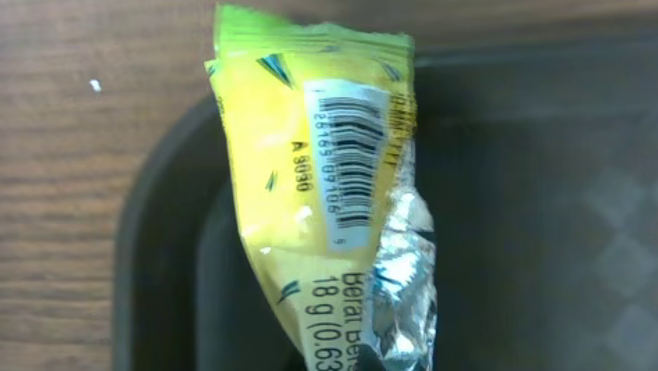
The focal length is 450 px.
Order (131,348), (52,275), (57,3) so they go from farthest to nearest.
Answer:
1. (57,3)
2. (52,275)
3. (131,348)

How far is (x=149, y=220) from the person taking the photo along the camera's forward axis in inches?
4.55

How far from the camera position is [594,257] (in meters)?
0.114

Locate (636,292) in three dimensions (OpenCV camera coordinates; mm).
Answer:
(78, 27, 111)

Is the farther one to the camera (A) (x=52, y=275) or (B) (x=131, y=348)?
(A) (x=52, y=275)

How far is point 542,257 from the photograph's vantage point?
0.115 m

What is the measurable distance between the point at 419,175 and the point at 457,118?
1.9 centimetres

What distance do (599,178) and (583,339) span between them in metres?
0.042

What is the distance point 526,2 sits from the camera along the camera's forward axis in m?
0.133

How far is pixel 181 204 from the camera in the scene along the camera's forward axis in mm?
121

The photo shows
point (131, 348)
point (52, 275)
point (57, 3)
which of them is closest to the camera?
point (131, 348)

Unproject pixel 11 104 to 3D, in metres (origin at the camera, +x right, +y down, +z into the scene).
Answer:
(-0.097, -0.024, 0.138)

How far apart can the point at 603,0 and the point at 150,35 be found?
0.134 metres

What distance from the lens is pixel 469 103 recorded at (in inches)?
4.97

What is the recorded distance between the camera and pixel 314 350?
7.6 cm

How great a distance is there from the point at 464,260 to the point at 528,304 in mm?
19

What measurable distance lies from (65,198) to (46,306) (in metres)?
0.031

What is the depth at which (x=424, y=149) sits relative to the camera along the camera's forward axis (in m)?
0.124

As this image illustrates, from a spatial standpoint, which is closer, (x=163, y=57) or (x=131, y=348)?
(x=131, y=348)

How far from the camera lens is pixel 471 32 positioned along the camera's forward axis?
0.132 meters

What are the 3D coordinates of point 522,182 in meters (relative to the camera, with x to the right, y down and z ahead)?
(0.052, -0.001, 0.120)

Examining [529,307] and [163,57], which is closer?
[529,307]

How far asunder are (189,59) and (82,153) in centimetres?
4.2
